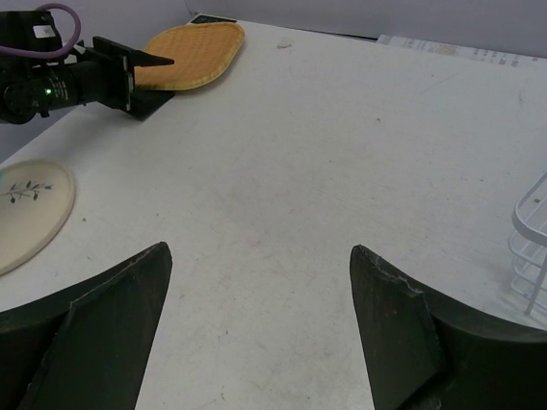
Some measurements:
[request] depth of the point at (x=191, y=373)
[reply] Maybe 34.0 cm.
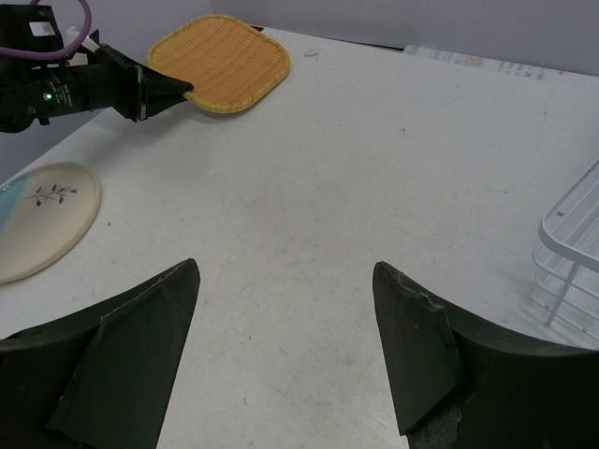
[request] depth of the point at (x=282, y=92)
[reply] Maybe 59.1 cm.
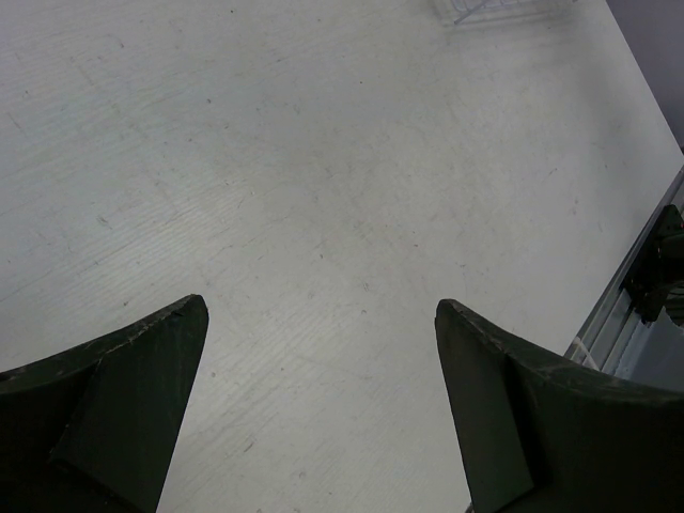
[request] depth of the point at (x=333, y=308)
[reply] Maybe 32.1 cm.
